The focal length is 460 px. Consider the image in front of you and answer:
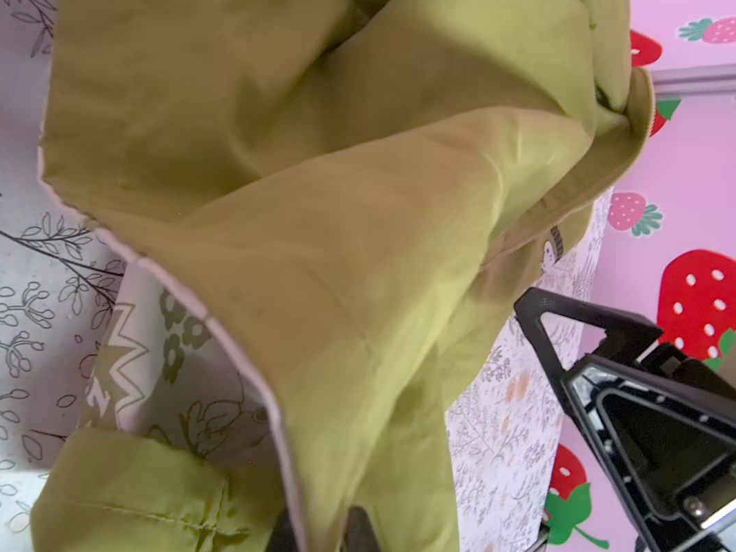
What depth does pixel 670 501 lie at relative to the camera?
0.655ft

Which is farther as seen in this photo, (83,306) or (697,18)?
(697,18)

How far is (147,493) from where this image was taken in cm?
13.7

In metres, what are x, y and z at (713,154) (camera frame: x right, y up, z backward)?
(0.540, 0.181, -0.781)

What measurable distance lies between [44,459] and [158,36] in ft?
0.468

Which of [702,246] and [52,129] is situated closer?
[52,129]

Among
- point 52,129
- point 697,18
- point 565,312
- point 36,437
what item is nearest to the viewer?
point 52,129

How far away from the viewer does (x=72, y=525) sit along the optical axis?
0.412 feet

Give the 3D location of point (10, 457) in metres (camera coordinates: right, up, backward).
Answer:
(-0.124, -0.058, -0.149)

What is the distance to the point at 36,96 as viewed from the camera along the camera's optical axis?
137mm

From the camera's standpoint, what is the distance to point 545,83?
0.244m

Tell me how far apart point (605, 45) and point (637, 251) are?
0.605 meters

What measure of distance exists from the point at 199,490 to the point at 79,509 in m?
0.034

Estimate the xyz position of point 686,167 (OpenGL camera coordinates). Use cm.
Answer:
(51.1, 16.5, -79.8)

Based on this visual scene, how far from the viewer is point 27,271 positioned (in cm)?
14.4

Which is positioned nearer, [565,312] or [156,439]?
[156,439]

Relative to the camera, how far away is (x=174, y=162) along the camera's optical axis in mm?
146

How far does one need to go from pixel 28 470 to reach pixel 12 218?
0.083m

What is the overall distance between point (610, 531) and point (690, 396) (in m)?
0.728

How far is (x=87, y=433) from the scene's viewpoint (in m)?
0.139

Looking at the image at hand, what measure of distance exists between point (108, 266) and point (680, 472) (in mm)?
239

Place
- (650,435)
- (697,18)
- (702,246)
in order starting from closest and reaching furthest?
(650,435)
(697,18)
(702,246)

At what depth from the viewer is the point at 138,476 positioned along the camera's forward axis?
0.137 metres
